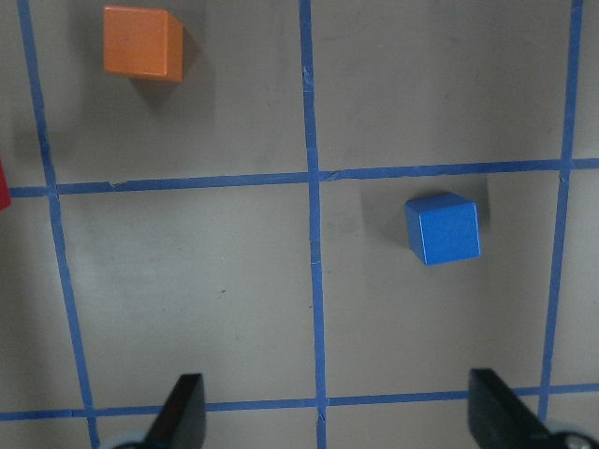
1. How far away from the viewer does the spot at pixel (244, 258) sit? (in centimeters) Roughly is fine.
Roughly 42 cm.
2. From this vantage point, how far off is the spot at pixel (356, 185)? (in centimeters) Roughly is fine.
Roughly 41 cm.
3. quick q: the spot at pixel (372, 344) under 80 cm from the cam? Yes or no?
Yes.
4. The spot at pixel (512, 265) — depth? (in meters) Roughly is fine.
Roughly 0.43 m.
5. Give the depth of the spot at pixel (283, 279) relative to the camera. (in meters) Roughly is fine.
Roughly 0.43 m.
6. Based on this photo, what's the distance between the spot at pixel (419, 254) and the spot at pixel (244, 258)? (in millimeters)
Roughly 165 mm.
